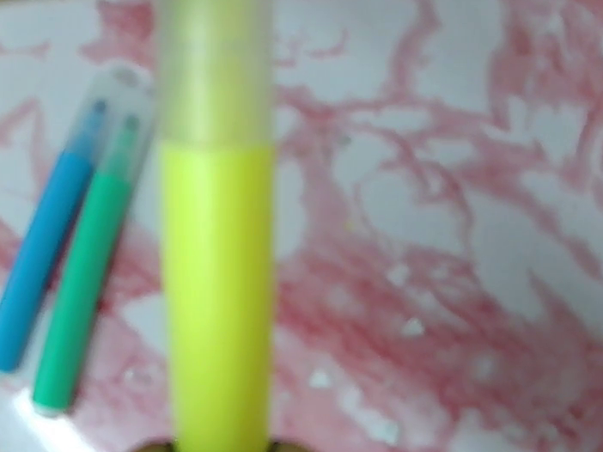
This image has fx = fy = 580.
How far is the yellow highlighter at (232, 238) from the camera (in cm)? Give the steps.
True size ≈ 1.3 cm
Opposite edges: (163, 239), (271, 238)
Size in the image = √((271 - 163)² + (239 - 238)²) = 108 px
Distance from the camera = focal length · true size / size in the image = 580 · 1.3 / 108 = 7.0 cm
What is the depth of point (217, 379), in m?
0.071
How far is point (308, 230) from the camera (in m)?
0.204
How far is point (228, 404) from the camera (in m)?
0.073
